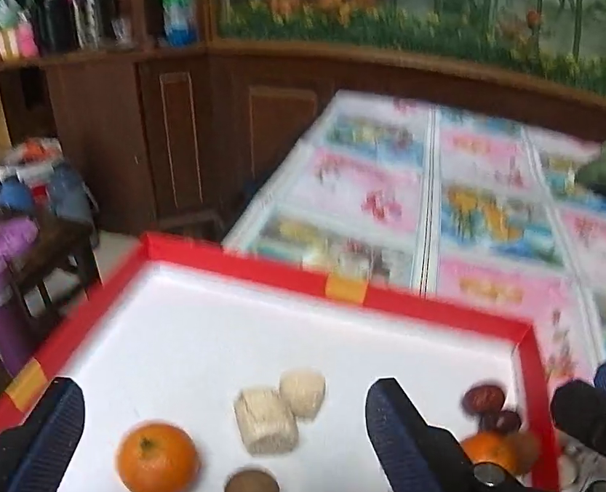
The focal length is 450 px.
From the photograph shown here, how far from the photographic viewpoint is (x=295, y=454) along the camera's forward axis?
0.649ft

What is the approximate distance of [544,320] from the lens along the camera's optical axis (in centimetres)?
30.3

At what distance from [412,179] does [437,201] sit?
0.048 m

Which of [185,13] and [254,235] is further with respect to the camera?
[185,13]

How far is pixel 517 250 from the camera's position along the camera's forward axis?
0.378 meters

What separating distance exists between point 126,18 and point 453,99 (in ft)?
3.764

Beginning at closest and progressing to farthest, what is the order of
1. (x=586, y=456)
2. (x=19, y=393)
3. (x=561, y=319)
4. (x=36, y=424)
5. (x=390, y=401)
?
1. (x=36, y=424)
2. (x=390, y=401)
3. (x=19, y=393)
4. (x=586, y=456)
5. (x=561, y=319)

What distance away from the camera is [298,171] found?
1.485ft

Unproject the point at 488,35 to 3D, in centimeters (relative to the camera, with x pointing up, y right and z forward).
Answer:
(64.7, 60.2, 121.0)

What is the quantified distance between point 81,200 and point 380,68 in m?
1.120

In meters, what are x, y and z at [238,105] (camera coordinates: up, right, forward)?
(0.474, -0.206, 1.445)

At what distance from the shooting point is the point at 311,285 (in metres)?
0.280

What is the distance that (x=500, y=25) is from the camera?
1.183 m

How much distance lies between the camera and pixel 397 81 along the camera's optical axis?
1.267 m

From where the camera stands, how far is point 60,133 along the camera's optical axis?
4.911ft

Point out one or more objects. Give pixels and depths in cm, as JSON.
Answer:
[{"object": "red-rimmed white tray", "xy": [346, 284], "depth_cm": 27.5}, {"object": "brown round fruit", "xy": [251, 491], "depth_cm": 16.4}]

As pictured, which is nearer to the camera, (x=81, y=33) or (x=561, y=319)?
(x=561, y=319)

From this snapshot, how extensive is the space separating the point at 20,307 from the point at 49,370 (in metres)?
0.344
